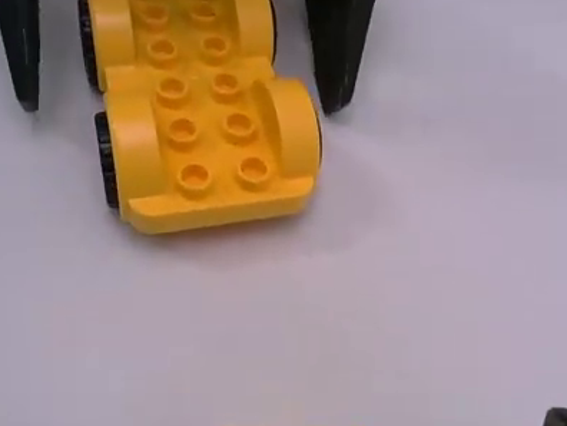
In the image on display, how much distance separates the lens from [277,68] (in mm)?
208

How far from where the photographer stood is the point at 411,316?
161mm

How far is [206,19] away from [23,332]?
0.11 m

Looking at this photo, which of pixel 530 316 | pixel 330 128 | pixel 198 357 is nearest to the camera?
pixel 198 357

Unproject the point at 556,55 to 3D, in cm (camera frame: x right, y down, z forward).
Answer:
(11.5, -6.6, 24.3)

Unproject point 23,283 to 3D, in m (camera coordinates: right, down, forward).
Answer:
(-0.069, 0.019, 0.145)

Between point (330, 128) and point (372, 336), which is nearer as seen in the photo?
point (372, 336)

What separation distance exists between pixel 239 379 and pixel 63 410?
4.3cm

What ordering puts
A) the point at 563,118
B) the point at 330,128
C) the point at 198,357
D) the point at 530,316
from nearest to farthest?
the point at 198,357, the point at 530,316, the point at 330,128, the point at 563,118

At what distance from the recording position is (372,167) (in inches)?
7.47

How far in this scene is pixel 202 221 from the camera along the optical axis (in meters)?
0.15

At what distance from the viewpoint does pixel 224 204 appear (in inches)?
5.75

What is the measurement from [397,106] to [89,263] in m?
0.12

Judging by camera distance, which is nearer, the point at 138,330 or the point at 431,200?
the point at 138,330

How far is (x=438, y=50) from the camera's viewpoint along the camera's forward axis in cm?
23.0

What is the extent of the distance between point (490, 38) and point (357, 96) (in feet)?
0.25

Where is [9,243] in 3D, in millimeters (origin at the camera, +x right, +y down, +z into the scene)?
(-75, 8, 150)

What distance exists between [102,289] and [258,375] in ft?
0.16

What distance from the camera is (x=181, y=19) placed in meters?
0.18

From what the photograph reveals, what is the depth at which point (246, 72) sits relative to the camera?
0.568 ft

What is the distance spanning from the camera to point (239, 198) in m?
0.15

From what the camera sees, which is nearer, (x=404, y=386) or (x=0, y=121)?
(x=404, y=386)

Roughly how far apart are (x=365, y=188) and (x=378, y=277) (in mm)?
32
